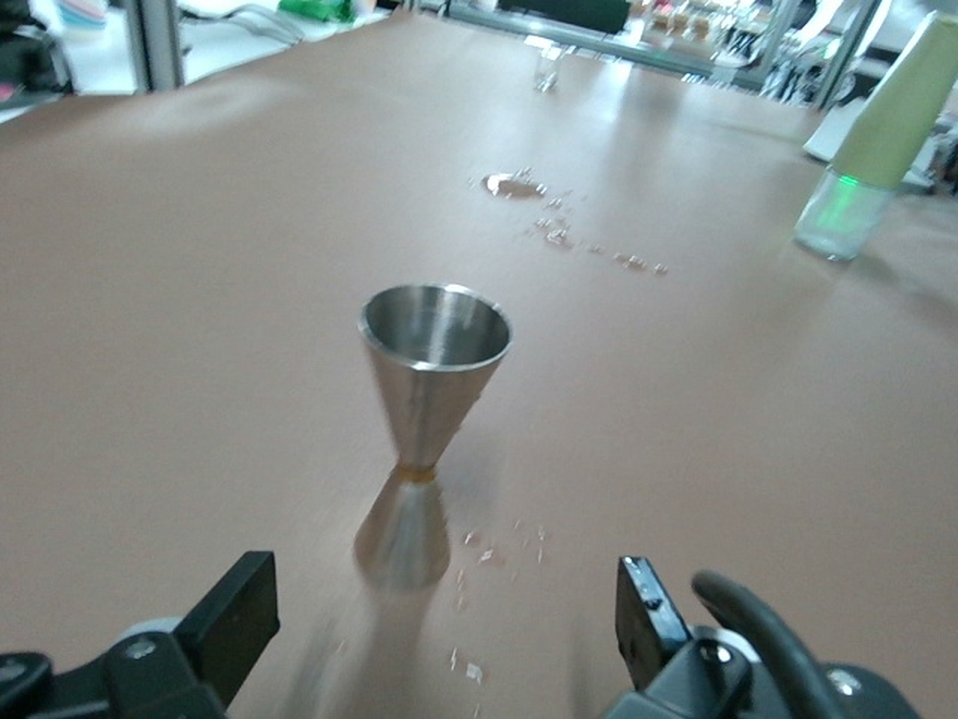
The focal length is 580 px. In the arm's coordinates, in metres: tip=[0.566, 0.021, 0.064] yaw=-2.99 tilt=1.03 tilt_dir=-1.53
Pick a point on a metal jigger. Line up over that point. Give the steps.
Metal jigger: at (437, 340)
Going straight down, the gripper lands at: (423, 693)
Gap right in the image: about -0.009 m (as if seen from straight overhead; perspective puts the point's pixel right of the landing spot)
Gap up in the image: about 0.071 m
Image right, in the arm's axes = (cos(yaw), sin(yaw)) = (cos(-2.99), sin(-2.99)) = (-0.989, -0.151)
Image up, in the arm's axes = (-sin(yaw), cos(yaw)) = (0.151, -0.989)
Move = gap right * image right + gap up * image up = -0.009 * (-0.989, -0.151) + 0.071 * (0.151, -0.989) = (0.020, -0.069) m
Goal = tip + move = (0.566, 0.021) + (0.020, -0.069) = (0.586, -0.048) m
Distance to move = sqrt(0.020^2 + (-0.069)^2) = 0.072 m
Lined up before the move (within 0.02 m)? 0.072 >= 0.02, so no
